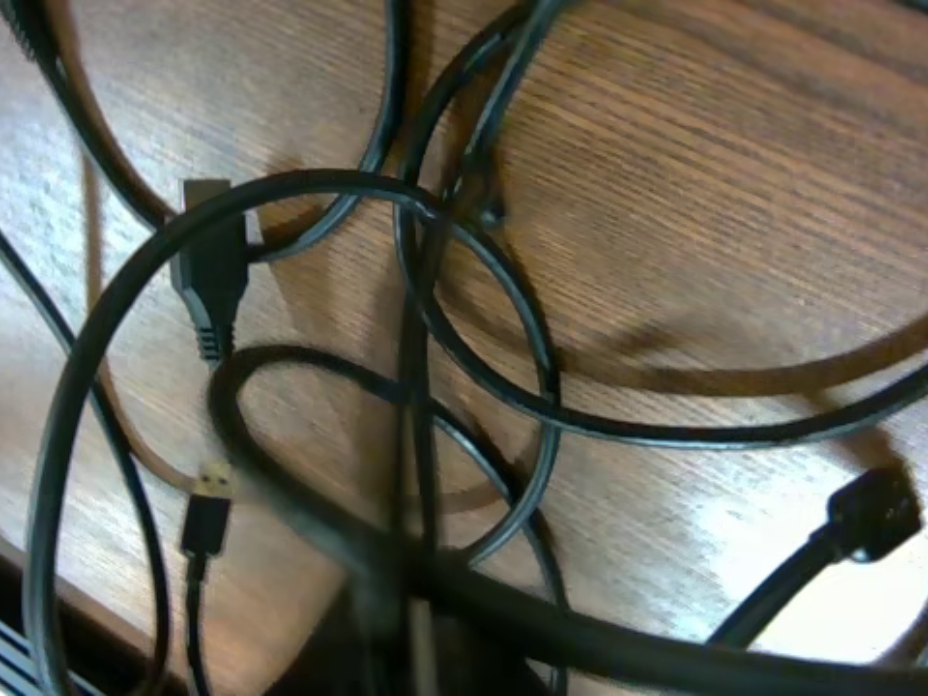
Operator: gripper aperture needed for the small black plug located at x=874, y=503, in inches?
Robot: 0.9
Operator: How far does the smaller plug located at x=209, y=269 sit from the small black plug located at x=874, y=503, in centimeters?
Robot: 17.5
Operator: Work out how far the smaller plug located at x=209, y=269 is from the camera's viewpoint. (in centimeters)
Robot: 17.2
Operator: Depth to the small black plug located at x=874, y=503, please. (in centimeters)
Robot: 14.4
